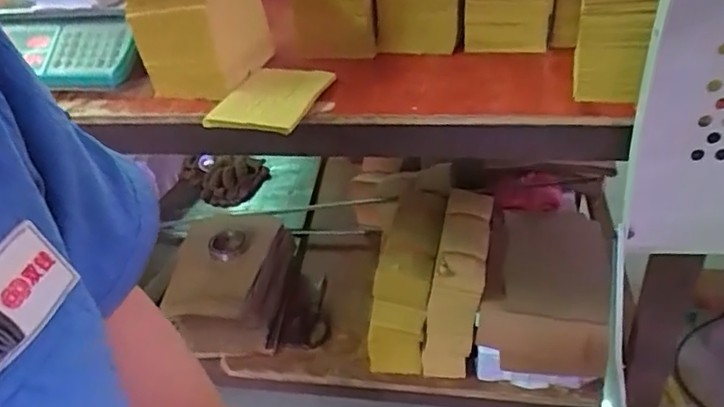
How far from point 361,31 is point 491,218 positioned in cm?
39.9

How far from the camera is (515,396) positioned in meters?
0.982

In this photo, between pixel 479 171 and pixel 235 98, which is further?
pixel 479 171

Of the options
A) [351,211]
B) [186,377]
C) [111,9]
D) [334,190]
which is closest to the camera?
[186,377]

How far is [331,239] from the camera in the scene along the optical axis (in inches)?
52.73

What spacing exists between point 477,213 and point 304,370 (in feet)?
1.380

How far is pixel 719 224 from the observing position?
0.534 meters

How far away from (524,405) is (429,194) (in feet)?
1.344

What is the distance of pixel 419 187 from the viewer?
1.193 m

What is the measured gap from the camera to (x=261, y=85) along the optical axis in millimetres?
813

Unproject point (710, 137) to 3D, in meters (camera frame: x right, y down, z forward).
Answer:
(0.304, -0.057, 0.514)

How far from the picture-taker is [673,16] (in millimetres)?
449

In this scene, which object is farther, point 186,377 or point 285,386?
point 285,386

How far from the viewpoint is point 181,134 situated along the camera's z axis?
80.3cm

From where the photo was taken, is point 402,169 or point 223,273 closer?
point 223,273

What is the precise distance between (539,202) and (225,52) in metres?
0.608

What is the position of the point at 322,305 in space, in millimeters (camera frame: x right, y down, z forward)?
(-80, 208, 1203)

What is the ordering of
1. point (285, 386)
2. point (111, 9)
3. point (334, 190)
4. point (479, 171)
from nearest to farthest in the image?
point (111, 9), point (285, 386), point (479, 171), point (334, 190)

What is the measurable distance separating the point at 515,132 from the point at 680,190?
21.9 centimetres

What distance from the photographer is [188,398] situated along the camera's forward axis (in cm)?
36.1

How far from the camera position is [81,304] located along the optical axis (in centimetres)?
20.1

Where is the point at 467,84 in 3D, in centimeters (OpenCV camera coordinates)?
(14.7, -16.5, 81.9)

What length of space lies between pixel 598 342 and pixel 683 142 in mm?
439
